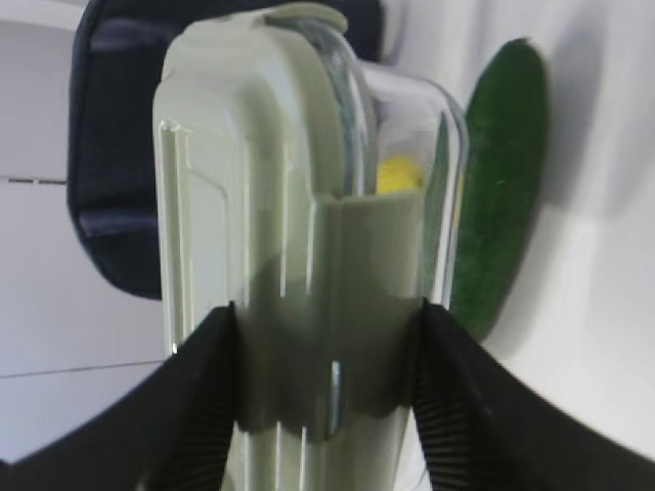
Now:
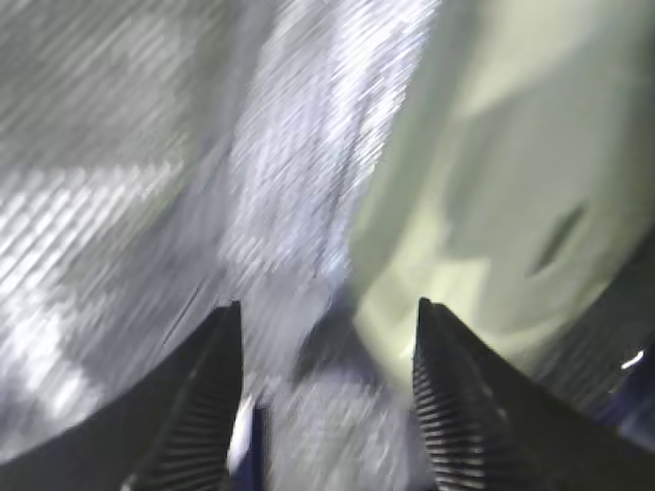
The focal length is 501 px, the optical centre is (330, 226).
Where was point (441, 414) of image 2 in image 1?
on the gripper
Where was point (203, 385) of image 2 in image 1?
on the gripper
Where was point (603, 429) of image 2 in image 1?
on the gripper
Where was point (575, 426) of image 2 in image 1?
on the gripper
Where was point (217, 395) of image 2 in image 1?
on the gripper
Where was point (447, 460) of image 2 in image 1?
on the gripper
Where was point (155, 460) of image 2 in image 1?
on the gripper
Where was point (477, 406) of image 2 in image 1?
on the gripper
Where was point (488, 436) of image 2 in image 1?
on the gripper
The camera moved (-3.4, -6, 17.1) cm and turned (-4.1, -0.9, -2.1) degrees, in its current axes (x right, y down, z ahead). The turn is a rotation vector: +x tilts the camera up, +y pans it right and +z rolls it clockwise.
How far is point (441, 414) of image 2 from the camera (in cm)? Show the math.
Same point in image 1: it moves with the camera, so can't triangulate
Depth ~ 9.8 cm
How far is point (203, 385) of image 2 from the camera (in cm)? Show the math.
Same point in image 1: it moves with the camera, so can't triangulate
Depth ~ 8.7 cm
